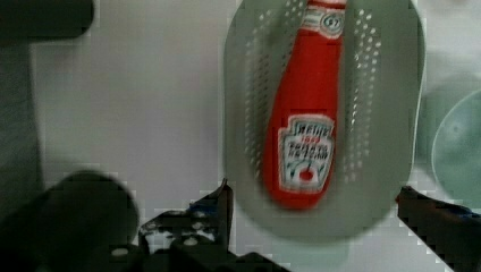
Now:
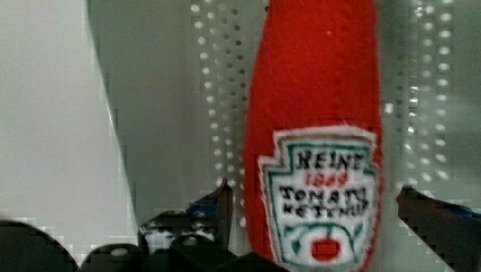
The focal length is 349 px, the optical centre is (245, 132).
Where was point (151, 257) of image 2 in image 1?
on the gripper
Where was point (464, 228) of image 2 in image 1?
on the gripper
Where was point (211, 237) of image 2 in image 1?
on the gripper
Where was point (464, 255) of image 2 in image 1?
on the gripper
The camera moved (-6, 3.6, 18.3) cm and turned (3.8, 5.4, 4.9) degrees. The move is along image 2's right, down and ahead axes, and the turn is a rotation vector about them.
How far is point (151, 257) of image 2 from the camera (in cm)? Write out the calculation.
Same point in image 1: it moves with the camera, so can't triangulate
Estimated depth: about 10.1 cm
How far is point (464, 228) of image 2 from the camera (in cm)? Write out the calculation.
Same point in image 1: it moves with the camera, so can't triangulate
Estimated depth: about 12.1 cm
